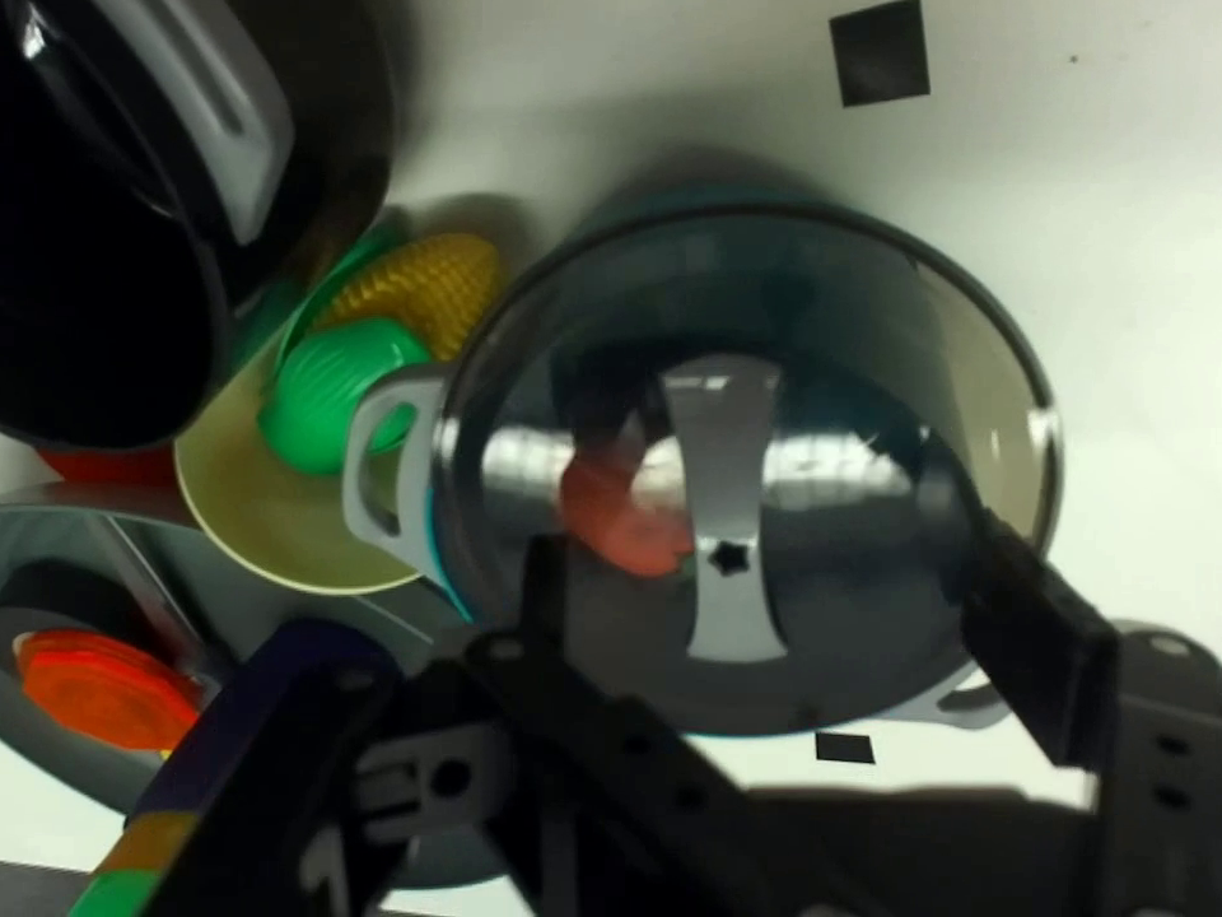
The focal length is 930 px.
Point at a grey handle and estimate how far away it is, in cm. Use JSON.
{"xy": [411, 390], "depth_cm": 17.9}
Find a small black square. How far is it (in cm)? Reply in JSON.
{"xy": [881, 55], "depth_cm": 20.1}
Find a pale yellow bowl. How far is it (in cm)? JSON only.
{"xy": [264, 507], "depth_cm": 23.9}
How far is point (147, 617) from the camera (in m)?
0.339
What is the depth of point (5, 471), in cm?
34.4
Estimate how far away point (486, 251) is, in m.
0.234
